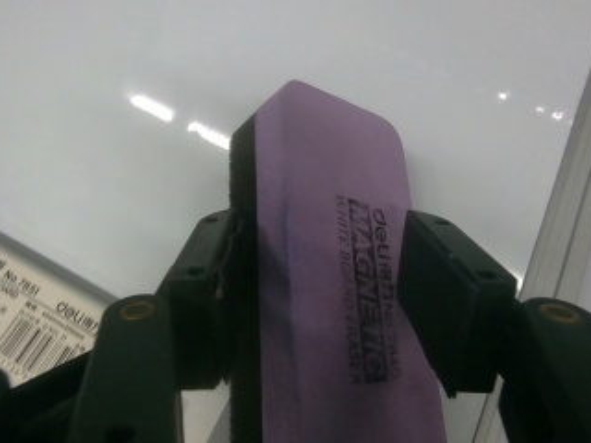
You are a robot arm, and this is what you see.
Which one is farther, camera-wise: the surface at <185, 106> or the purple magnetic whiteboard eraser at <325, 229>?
the surface at <185, 106>
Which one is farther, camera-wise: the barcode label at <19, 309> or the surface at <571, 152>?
the surface at <571, 152>
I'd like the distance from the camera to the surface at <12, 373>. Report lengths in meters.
roughly 0.121 m
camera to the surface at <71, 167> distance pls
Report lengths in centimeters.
roughly 15.3 cm
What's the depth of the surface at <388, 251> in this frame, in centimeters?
roughly 10.4 cm
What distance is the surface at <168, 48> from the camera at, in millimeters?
roughly 172 mm
